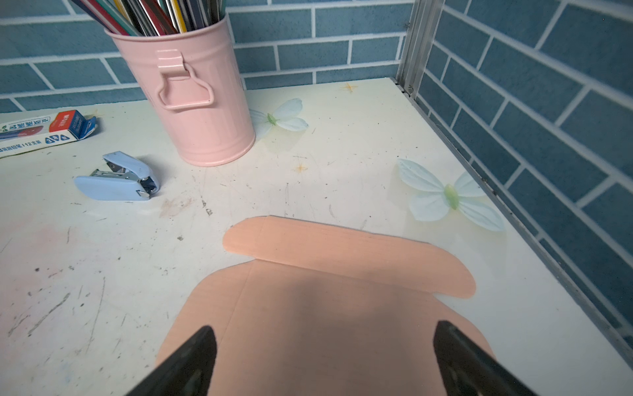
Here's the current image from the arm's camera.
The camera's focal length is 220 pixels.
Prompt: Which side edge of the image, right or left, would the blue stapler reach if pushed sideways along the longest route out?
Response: right

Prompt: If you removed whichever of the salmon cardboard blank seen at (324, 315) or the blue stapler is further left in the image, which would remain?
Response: the salmon cardboard blank

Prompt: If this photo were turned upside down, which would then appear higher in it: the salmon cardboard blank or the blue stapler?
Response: the salmon cardboard blank

